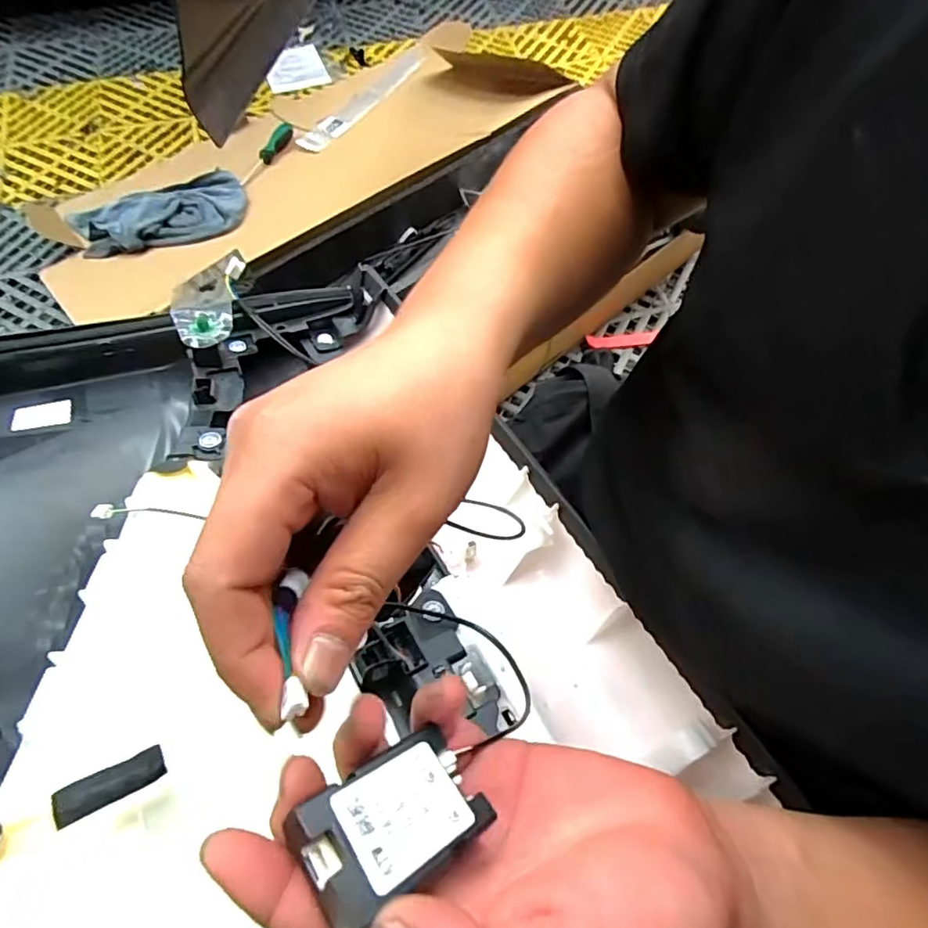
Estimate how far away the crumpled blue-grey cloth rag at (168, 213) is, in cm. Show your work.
Edges: (85, 240), (247, 195)
Physical size ≈ 32.9 cm
Apparent size = √((247 − 85)² + (240 − 195)²) = 168 px
Focal length ≈ 570 px
Distance = focal length × physical size ÷ apparent size = 570 × 32.9 ÷ 168 = 111.6 cm
